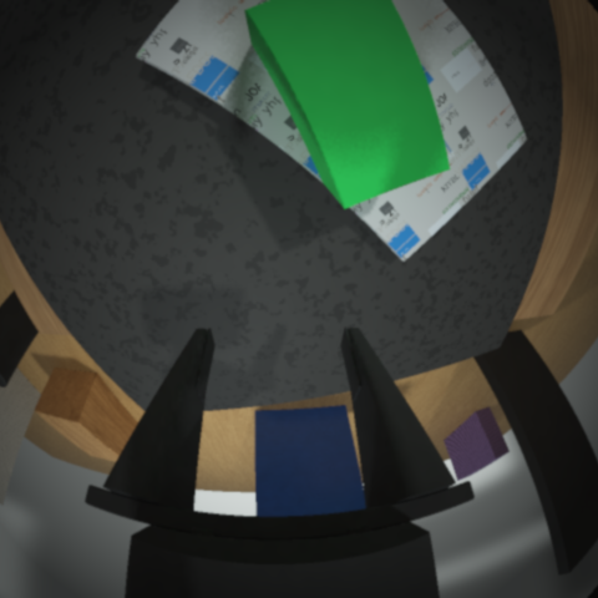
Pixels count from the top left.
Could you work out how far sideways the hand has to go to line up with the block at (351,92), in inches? For the block at (351,92): 0.9 inches to the right.
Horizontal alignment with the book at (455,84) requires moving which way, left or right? Easy: right.
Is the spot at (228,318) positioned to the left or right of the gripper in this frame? left
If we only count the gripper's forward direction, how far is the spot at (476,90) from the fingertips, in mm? 59 millimeters.
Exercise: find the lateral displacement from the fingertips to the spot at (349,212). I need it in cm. 4.2 centimeters to the right, more or less.
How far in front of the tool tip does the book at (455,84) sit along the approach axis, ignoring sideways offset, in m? Roughly 0.059 meters.
